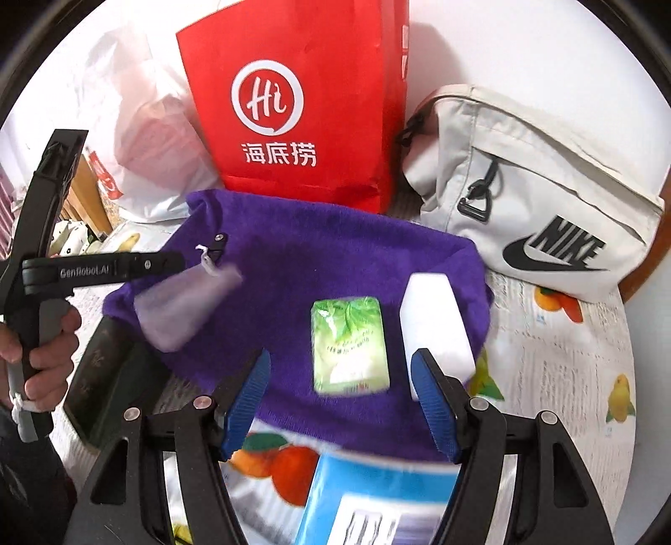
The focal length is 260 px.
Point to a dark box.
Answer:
(108, 377)

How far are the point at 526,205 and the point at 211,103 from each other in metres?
0.341

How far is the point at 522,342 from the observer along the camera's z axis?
20.5 centimetres

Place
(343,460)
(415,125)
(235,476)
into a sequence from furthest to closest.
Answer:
1. (415,125)
2. (235,476)
3. (343,460)

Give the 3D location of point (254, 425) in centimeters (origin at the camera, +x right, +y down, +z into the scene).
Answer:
(-6.9, 11.3, 17.7)

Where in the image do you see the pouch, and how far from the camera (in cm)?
(184,305), 21.6 cm

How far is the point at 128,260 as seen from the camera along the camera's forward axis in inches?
4.57

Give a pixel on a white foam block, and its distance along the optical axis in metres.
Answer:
(436, 322), 0.154 metres

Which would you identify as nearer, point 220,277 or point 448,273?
point 448,273

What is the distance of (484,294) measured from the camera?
19.5 centimetres

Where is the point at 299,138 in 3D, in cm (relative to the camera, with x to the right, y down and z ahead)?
(-4.1, -14.4, 22.2)

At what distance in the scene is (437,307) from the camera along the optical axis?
0.530ft

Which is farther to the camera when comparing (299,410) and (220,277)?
(220,277)

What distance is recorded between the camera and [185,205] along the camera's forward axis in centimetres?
30.6

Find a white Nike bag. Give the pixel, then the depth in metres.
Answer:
[537,196], 0.171 metres

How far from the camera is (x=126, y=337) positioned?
0.157 meters

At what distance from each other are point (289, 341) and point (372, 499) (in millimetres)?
146

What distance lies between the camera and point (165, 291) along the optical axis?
219mm

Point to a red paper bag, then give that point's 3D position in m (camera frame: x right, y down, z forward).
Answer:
(301, 105), at (-0.036, -0.163, 0.192)

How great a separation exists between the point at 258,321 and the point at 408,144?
245mm

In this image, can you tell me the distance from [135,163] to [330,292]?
299 millimetres

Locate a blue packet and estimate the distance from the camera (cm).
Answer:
[377, 503], 9.8 cm

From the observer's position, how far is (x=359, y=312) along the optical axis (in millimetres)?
204
